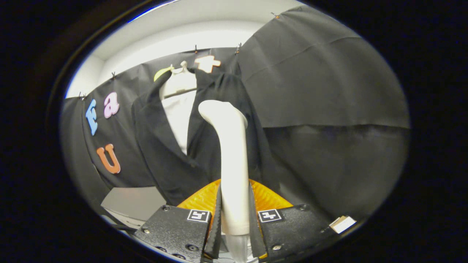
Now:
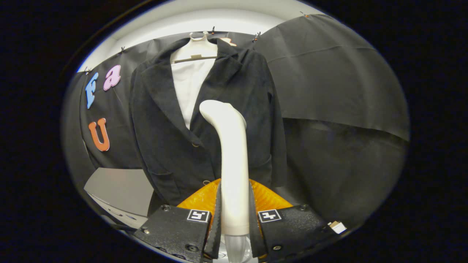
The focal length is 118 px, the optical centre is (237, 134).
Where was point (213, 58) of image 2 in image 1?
[194, 90]
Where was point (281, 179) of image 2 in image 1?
[272, 185]
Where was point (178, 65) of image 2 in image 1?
[167, 101]
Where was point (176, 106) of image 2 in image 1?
[172, 138]
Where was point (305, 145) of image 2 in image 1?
[297, 150]
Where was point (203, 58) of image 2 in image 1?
[186, 92]
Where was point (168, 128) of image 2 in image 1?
[170, 154]
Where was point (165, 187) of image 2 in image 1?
[175, 199]
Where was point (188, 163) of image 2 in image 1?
[190, 179]
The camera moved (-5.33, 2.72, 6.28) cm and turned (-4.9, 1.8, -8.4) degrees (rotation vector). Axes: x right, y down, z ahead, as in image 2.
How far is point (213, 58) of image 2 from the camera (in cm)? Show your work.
Match in image 1: (194, 90)
Lens distortion: too large to triangulate
Estimated depth ≈ 23.2 cm
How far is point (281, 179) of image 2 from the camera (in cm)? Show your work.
Match in image 1: (272, 185)
Lens distortion: too large to triangulate
Estimated depth ≈ 34.5 cm
